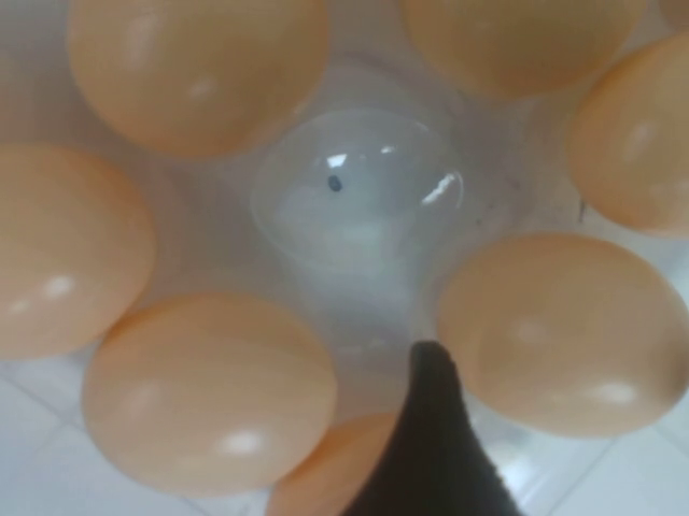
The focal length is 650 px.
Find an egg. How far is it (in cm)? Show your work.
Position in the image: (561, 334)
Endpoints: (563, 233), (563, 434)
Apparent size = 434 - 233 = 201 px
Real size: about 4.1 cm
Distance = focal length * real size / apparent size = 650 * 4.1 / 201 = 13.3 cm
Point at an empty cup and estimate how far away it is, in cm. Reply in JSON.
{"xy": [355, 194], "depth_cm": 15.7}
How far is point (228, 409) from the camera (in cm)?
12.5
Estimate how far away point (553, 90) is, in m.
0.13
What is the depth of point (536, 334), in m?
0.12
